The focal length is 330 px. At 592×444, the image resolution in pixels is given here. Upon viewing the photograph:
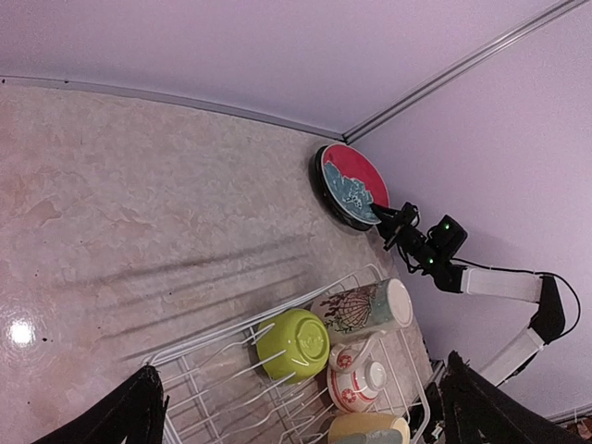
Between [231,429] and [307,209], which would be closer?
[231,429]

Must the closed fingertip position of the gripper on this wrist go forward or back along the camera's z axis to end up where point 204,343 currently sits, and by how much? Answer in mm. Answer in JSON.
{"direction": "forward", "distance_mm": 281}

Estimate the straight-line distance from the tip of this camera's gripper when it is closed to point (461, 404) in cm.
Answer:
5.0

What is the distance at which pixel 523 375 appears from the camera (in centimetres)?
67.9

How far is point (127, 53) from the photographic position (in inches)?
15.78

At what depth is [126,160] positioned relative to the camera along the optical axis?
0.40 meters

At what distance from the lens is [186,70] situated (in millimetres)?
497

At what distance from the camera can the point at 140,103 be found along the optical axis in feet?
1.48

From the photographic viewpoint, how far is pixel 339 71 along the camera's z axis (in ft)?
2.16

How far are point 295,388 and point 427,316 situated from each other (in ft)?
1.87

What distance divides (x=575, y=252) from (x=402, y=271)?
494mm

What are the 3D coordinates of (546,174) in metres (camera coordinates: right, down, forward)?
(0.622, -0.121, 0.644)

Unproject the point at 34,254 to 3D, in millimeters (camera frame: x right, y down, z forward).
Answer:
(-280, 34, 270)

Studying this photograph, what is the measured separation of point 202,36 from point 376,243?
61.7cm

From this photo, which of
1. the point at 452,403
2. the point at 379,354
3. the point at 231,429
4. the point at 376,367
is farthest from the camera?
the point at 379,354

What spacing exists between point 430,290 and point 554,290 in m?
0.41

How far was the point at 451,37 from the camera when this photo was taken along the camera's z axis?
62.4cm

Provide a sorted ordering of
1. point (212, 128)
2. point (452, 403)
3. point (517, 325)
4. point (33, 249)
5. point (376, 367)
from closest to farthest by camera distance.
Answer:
1. point (452, 403)
2. point (33, 249)
3. point (376, 367)
4. point (212, 128)
5. point (517, 325)

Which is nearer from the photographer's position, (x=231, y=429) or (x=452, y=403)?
(x=452, y=403)

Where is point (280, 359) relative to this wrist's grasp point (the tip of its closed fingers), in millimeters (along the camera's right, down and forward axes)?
(-21, 121, 293)

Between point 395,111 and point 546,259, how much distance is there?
1.919 feet

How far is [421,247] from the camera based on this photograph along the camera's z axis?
68.1 cm

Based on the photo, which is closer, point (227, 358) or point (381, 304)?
point (227, 358)

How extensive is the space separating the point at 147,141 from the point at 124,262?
0.627 feet

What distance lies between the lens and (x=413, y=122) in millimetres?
866

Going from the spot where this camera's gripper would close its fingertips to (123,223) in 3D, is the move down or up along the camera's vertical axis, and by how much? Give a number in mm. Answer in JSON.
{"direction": "up", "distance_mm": 50}

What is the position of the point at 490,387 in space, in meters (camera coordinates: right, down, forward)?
(0.052, 0.044, 0.069)
